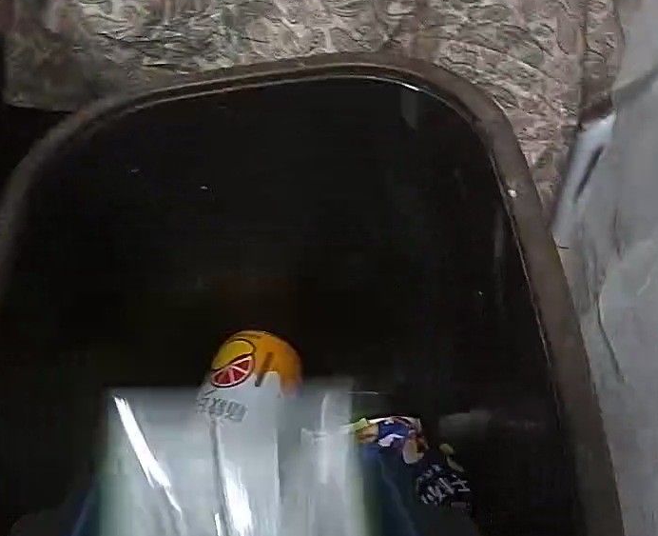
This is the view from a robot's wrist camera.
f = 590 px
Input: The milk carton @ (x=233, y=517) is how far from the camera?
Output: 8.6 cm
Input: Compared with point (x=211, y=512), is point (x=259, y=124) farther from the camera? Answer yes or no.
Output: yes
Input: Which one is more distant from the lens: point (x=227, y=315) or point (x=227, y=79)?
Output: point (x=227, y=315)
Input: nearer the camera? point (x=111, y=308) or point (x=475, y=21)
Output: point (x=111, y=308)
Input: Camera-to-point (x=183, y=89) range?
Output: 26.0 cm
Input: Quick check: how far is point (x=259, y=124) from the milk carton @ (x=233, y=517)?
Output: 21.5 cm
Input: What distance separates point (x=475, y=21) from point (x=211, y=512)?
Output: 51.5 cm
